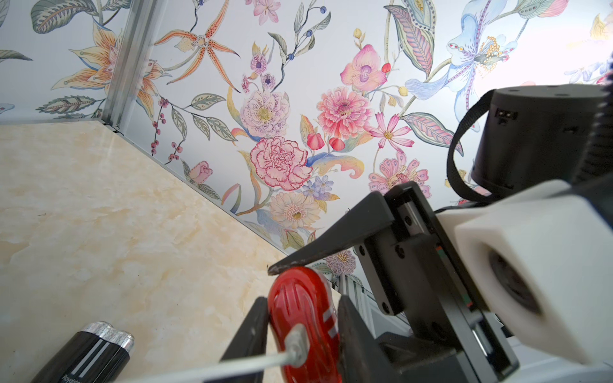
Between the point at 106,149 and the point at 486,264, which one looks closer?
the point at 486,264

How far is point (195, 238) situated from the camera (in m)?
0.41

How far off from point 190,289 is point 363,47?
1.766 feet

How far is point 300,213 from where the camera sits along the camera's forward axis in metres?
0.59

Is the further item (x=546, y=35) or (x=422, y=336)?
(x=546, y=35)

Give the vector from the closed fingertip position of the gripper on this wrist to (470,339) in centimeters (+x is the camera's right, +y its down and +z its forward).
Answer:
(7.9, 1.7, 0.6)

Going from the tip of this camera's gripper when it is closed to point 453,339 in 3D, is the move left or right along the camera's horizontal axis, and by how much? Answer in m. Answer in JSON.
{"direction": "right", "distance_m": 0.072}

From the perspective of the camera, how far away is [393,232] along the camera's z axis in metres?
0.14

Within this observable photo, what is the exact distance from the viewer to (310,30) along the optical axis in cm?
46.0

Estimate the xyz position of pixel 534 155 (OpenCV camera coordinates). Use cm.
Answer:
(12.8, -1.6, 11.9)

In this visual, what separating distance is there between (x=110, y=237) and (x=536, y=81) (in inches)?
32.32

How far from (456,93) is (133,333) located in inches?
26.35

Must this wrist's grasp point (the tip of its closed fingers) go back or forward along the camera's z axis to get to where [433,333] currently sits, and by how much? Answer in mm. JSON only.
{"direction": "forward", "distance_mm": 20}

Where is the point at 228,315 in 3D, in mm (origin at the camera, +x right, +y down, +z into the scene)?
(-120, 192, 341)

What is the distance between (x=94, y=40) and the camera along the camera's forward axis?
0.43 m

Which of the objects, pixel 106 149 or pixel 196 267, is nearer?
pixel 196 267

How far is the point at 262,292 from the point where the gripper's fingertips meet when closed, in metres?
0.36

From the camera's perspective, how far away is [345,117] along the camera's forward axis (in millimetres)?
501

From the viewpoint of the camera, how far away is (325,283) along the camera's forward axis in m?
0.10

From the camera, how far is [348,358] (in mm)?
79

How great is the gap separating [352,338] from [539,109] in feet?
0.47

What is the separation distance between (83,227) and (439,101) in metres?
0.68

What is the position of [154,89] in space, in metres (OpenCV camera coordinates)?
(-0.375, -0.229, 0.540)

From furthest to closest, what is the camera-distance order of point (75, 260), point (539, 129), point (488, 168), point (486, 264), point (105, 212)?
point (105, 212), point (75, 260), point (488, 168), point (539, 129), point (486, 264)

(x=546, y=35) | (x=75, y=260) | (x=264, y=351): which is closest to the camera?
(x=264, y=351)

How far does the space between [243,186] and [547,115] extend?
559mm

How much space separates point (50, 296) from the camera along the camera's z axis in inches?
9.47
